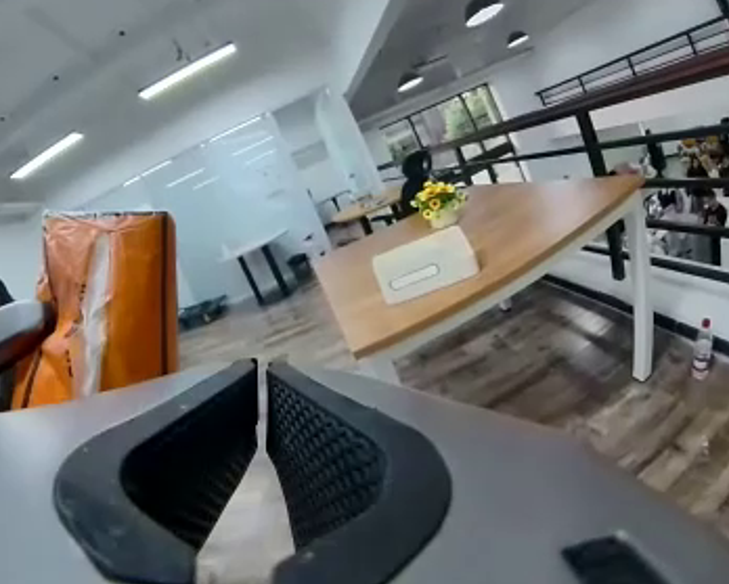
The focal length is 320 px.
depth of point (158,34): 2.29 m.
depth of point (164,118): 3.32 m.
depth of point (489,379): 1.54 m.
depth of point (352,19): 2.37 m.
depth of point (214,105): 3.44 m.
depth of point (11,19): 0.90 m.
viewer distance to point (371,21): 2.12 m.
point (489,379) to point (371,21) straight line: 2.73 m.
